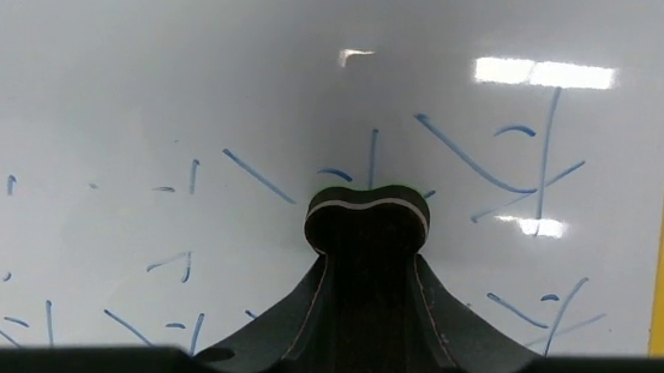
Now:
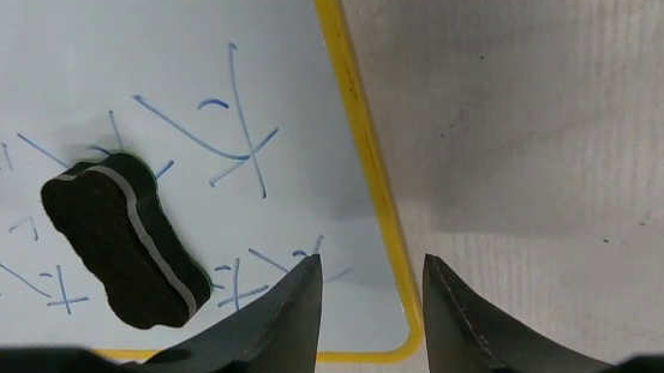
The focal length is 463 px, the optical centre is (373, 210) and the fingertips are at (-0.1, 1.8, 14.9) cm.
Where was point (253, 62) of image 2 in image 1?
[585, 93]
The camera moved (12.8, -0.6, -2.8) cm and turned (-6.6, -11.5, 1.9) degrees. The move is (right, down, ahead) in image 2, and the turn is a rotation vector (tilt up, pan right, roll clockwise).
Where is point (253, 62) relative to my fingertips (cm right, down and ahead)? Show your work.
Match in image 1: (585, 93)
Lens distortion: small
Corrected for the turn = (585, 93) rotated by (6.6, 11.5, -1.9) degrees = (717, 5)
Shift in x = 717 − 253 = 464 px
Pixels from centre = 717 − 373 = 344 px
Depth = (focal length × move right − pixels from centre × move ahead) / shift = (463 × 12.8 − 344 × (-2.8)) / 464 = (5926.4 − (-963.2)) / 464 = 6889.6 / 464 = 14.8 cm
Right of the camera = (x − centre x) × depth / focal length = (253 − 373) × 14.8 / 463 = -3.8 cm
Down from the camera = (y − centre y) × depth / focal length = (62 − 210) × 14.8 / 463 = -4.7 cm
From the fingertips = (right, down, depth) − fingertips = (-3.8, -4.7, 14.8) − (-0.1, 1.8, 14.9) = (-3.7, -6.5, -0.1) cm
Between the fingers? no
